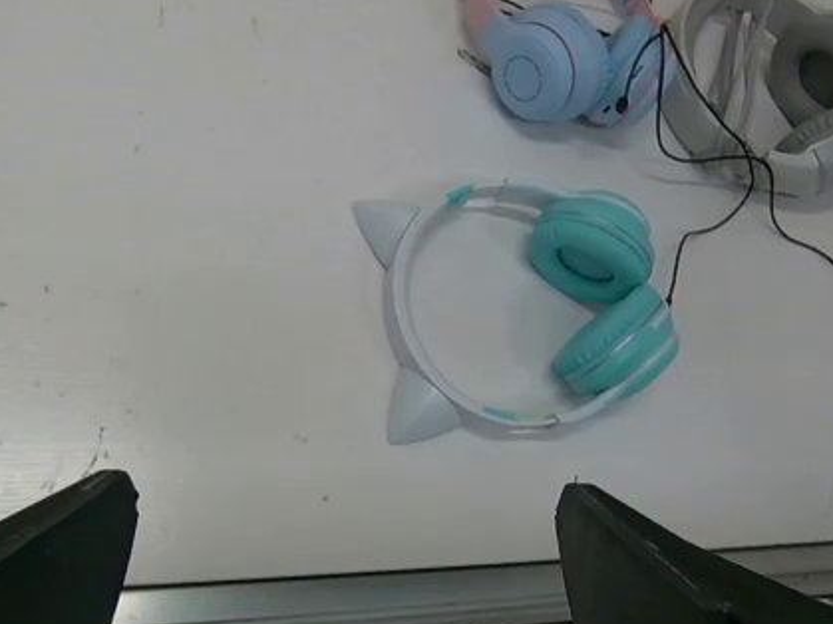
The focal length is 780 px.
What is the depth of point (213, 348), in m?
0.480
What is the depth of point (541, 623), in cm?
51.9
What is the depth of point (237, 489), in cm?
46.5
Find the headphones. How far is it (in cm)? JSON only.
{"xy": [593, 237], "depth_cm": 52.1}
